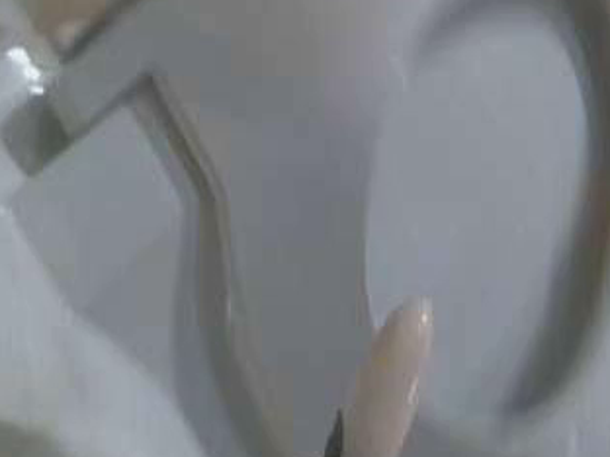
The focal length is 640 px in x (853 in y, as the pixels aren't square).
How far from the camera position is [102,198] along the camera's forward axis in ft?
1.061

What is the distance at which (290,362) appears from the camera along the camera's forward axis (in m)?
0.344

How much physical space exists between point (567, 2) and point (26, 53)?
1.071 ft

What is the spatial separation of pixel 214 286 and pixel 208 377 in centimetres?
3.8

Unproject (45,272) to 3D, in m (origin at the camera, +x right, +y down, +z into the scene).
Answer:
(-0.126, 0.017, 0.314)

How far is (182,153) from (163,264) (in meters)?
0.044

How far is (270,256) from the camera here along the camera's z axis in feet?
1.107

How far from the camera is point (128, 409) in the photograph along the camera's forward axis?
31.4 centimetres

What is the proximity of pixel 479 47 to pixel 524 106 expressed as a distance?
4.6cm

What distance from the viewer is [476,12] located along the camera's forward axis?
1.248ft

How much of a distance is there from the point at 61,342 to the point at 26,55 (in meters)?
0.125

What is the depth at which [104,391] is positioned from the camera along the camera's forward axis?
0.307 meters

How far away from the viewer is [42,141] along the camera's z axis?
13.39 inches

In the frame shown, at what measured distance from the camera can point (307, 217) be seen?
0.337 meters

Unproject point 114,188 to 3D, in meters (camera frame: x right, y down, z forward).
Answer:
(-0.096, -0.014, 0.325)

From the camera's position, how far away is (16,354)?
0.275 m

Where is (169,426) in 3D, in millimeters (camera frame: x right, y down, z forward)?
(-72, 78, 331)

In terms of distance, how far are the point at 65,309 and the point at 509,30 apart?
0.284 meters
